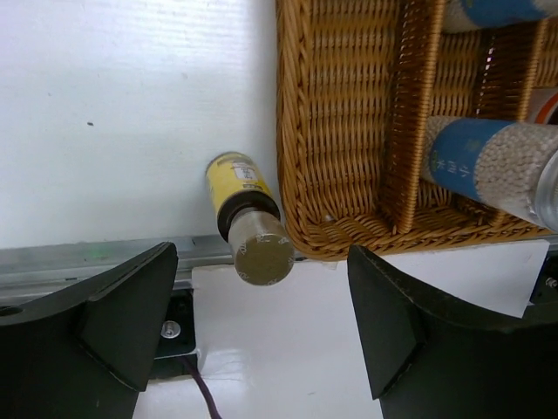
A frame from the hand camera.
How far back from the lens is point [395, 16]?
10.6 inches
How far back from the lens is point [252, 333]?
13.9 inches
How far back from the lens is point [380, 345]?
4.0 inches
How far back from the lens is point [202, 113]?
10.7 inches
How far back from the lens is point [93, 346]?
3.2 inches
